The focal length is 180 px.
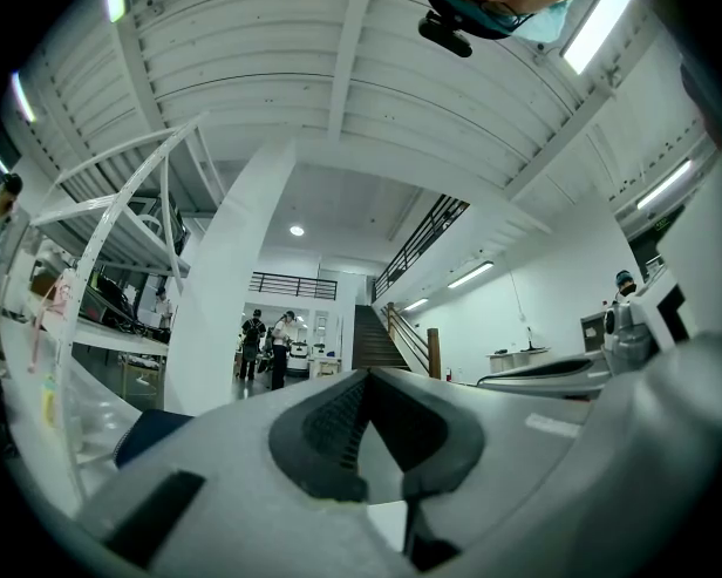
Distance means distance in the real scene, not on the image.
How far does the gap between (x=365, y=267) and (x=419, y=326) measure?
358.3cm

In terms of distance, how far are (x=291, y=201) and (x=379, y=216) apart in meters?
3.17

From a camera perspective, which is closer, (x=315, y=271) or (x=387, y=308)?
(x=387, y=308)

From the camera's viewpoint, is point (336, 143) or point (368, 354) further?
point (368, 354)

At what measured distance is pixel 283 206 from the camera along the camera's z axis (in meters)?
5.64

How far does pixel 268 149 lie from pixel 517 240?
150.48 inches

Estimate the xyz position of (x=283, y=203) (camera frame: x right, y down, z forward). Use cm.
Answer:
(-272.3, -298.1, 549.1)

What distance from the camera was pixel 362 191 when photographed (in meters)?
5.18

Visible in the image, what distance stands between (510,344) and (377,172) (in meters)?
3.41

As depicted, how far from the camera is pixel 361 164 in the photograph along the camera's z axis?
1390mm

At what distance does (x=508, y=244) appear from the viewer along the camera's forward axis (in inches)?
103.85

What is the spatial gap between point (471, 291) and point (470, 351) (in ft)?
4.38

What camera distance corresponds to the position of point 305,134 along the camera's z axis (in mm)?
1202

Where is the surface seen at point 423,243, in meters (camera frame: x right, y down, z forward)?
(1.504, -1.095, 4.019)

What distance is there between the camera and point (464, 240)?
102.56 inches

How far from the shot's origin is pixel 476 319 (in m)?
3.40

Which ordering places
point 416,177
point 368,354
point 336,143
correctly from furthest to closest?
point 368,354 → point 416,177 → point 336,143

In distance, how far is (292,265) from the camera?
702.0 cm

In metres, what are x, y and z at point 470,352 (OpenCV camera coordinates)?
(2.394, 1.400, 3.401)

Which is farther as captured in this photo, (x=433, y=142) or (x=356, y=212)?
(x=356, y=212)

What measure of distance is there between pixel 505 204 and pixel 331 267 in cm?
652.4

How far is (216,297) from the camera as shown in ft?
2.15

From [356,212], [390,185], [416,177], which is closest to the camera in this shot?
[416,177]
